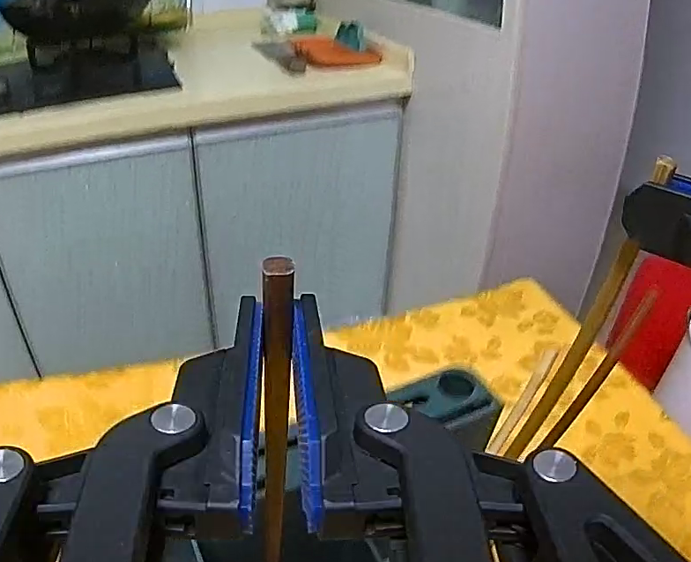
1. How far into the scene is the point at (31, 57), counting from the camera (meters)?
Maybe 0.87 m.
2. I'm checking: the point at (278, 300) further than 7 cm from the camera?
yep
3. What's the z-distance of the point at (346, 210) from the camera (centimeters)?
Roughly 102 cm from the viewpoint.
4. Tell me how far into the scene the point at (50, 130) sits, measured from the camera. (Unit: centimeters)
About 70 cm.
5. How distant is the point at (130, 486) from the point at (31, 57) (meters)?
approx 1.10 m
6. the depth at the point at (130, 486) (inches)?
About 3 in from the camera.
